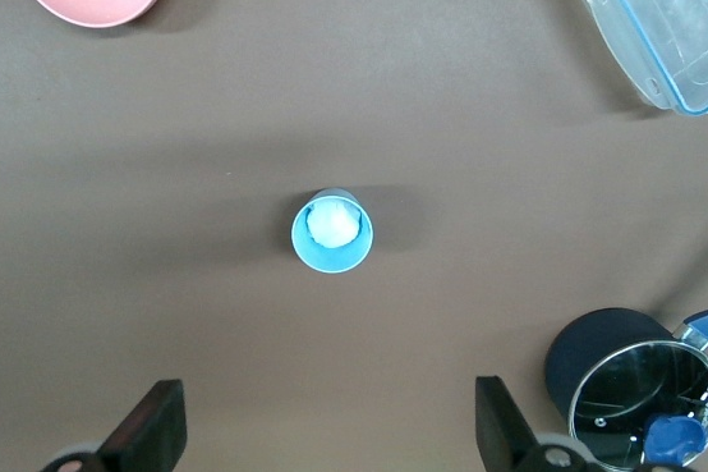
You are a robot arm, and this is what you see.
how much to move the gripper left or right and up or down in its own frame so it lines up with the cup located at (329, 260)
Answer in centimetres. Shift 2.2 centimetres left and 3.6 centimetres down.
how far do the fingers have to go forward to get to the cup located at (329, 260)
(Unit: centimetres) That'd be 33.5 centimetres.
